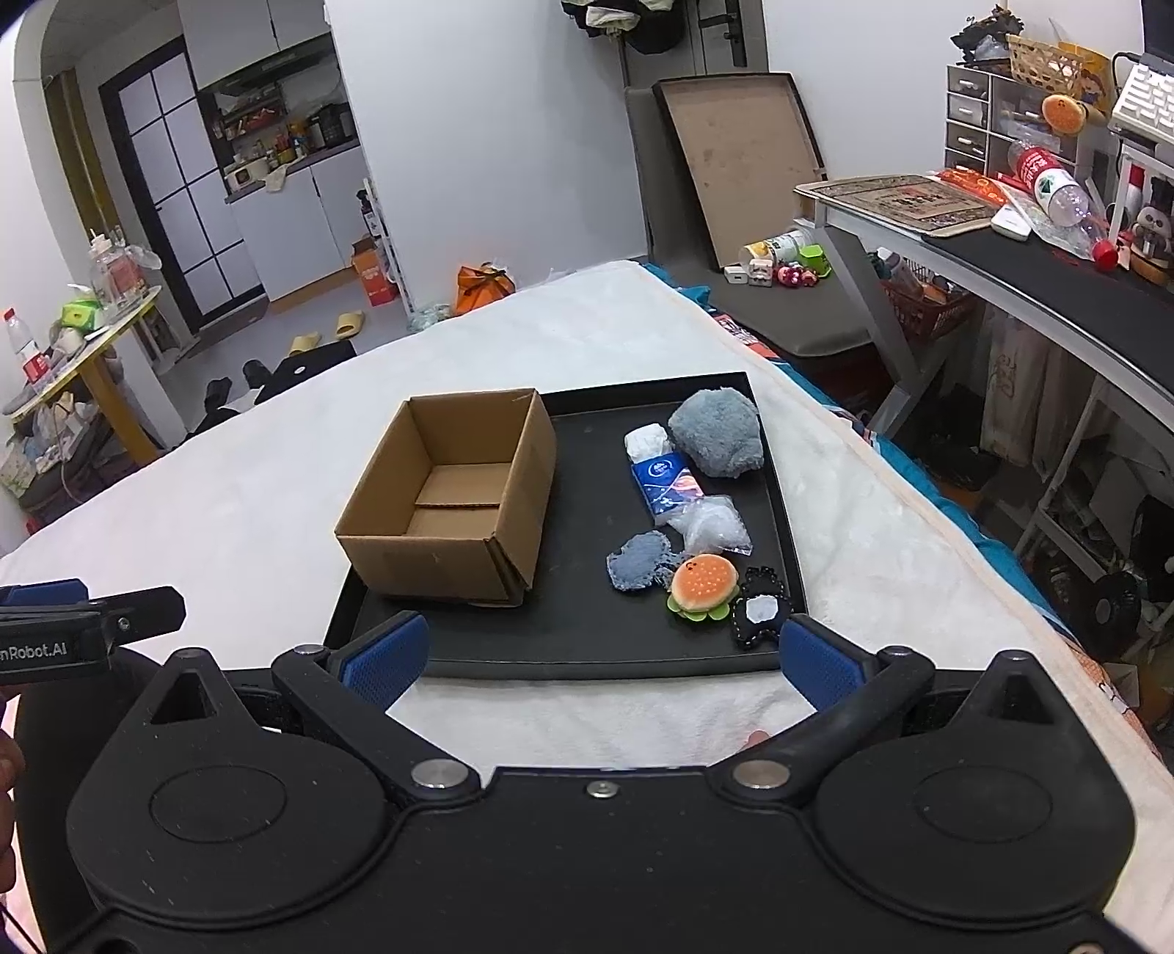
Hey, quick one: is the cardboard box at (446, 511) or the blue tissue pack at (666, 481) the smaller object in real life? Answer: the blue tissue pack
Given that the cardboard box at (446, 511) won't move, must the blue tissue pack at (666, 481) go left or right to reach it? Answer: left
Toward the black tray at (572, 627), does the blue tissue pack at (666, 481) need to move up or down in the image? Answer: down
